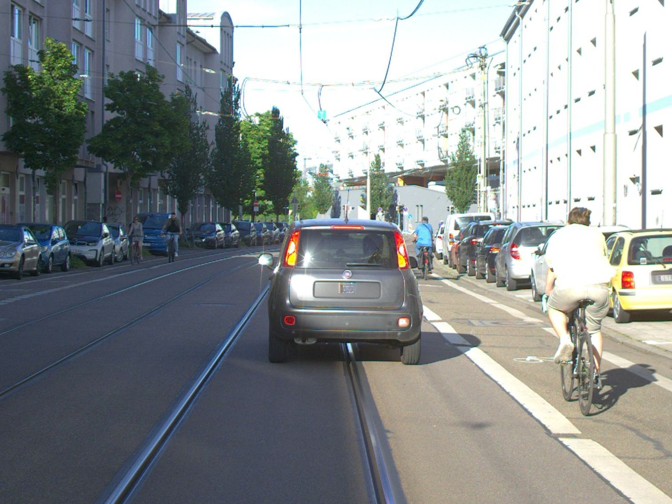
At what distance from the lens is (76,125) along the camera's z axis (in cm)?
5107

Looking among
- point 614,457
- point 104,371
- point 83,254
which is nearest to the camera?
point 614,457

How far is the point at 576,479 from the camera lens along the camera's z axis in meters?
9.38

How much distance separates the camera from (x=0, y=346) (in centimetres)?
1843

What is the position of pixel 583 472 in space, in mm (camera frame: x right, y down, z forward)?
(1554, 1371, 9685)

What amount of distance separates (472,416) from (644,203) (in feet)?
93.4

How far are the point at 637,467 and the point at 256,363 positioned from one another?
683 cm

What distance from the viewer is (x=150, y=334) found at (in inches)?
787

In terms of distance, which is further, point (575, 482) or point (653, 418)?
point (653, 418)

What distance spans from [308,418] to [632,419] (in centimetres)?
260

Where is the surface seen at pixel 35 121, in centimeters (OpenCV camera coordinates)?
(-1000, -432, 5131)

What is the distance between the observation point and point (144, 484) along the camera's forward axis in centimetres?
900

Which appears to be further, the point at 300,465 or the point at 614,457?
the point at 614,457

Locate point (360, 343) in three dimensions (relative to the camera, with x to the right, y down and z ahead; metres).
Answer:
(0.26, 0.96, 16.18)

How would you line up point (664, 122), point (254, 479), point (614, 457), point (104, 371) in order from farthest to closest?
1. point (664, 122)
2. point (104, 371)
3. point (614, 457)
4. point (254, 479)

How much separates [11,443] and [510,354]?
883cm

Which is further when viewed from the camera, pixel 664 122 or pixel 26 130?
pixel 26 130

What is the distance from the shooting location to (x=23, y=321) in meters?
22.7

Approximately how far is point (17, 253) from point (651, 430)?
30.5 m

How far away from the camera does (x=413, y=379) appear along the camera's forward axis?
14938mm

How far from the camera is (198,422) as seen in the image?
38.1 feet

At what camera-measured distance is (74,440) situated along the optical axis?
10706 millimetres

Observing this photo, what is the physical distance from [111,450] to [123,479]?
1030mm
